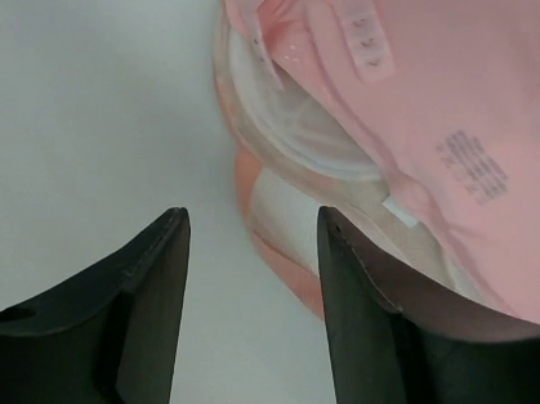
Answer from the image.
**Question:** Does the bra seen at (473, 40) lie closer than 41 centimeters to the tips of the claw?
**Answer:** yes

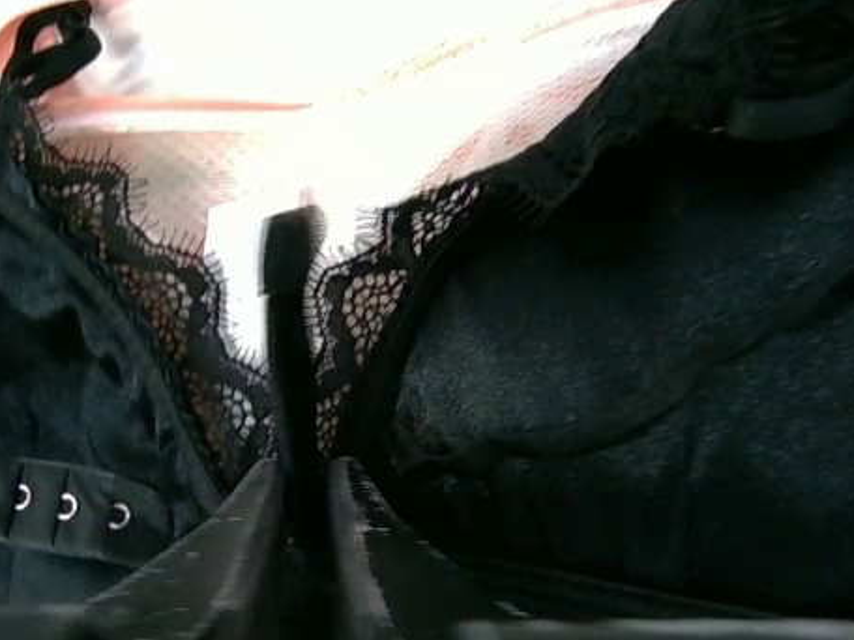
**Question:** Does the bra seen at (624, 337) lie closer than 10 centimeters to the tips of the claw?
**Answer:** yes

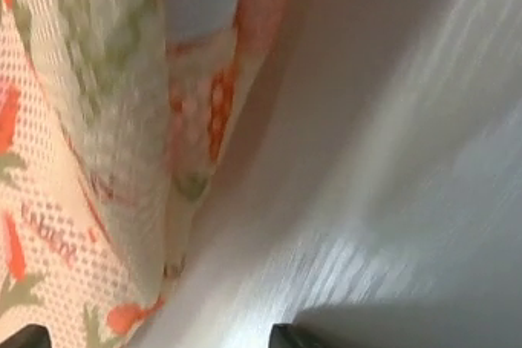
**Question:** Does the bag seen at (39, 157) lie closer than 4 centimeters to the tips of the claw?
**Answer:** no

